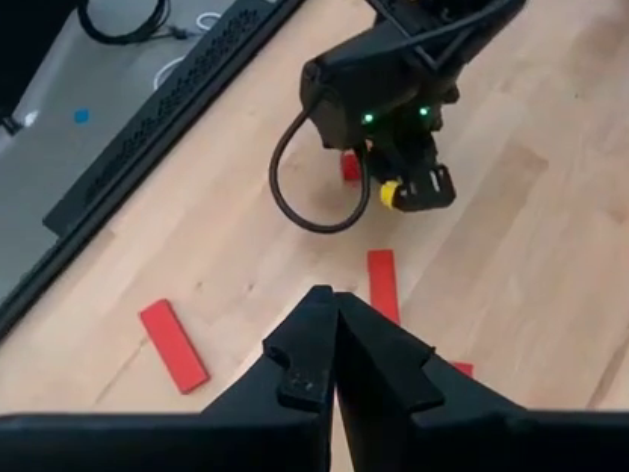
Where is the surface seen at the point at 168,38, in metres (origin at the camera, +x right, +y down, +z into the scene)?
(-0.501, -0.674, 1.644)

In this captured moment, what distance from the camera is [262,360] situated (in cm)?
7.3

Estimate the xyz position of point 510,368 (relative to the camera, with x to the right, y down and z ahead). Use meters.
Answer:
(0.185, 0.126, 0.473)

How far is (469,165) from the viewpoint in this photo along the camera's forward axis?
1.786ft

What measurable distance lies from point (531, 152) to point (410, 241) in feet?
0.575

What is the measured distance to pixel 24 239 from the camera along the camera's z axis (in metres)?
1.392

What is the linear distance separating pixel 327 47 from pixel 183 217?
27.2 cm

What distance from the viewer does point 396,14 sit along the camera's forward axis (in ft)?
1.093

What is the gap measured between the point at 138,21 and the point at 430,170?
155.1 centimetres

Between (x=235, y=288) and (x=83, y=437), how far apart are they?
1.526 feet

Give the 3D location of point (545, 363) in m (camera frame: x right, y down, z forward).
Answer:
(0.218, 0.122, 0.475)

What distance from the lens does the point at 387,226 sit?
0.519m

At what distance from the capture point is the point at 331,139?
15.79 inches

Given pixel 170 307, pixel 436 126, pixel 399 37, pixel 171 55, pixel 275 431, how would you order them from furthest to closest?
1. pixel 171 55
2. pixel 170 307
3. pixel 436 126
4. pixel 399 37
5. pixel 275 431

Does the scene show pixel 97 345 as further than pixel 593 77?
No

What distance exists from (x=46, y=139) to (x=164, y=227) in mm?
1246

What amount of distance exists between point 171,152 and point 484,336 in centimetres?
38.3

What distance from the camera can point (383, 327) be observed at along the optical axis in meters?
0.087

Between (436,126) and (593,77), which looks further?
(593,77)

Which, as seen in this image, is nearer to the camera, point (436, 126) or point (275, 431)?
point (275, 431)

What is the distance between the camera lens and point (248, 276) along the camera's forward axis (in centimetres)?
49.8

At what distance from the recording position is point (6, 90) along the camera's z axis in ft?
4.770

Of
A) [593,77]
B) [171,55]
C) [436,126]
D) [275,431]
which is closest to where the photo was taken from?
[275,431]
